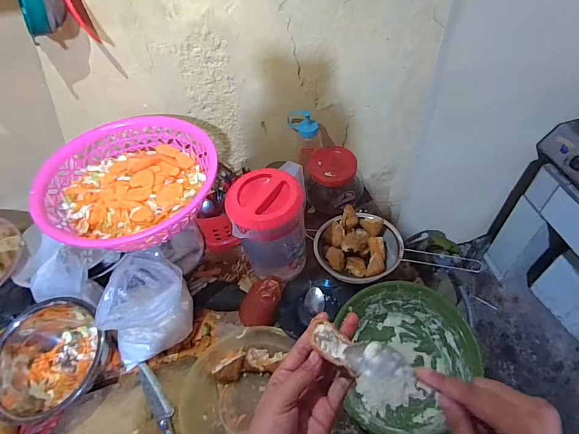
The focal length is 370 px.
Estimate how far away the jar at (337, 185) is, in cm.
81.6
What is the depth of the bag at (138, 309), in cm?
62.9
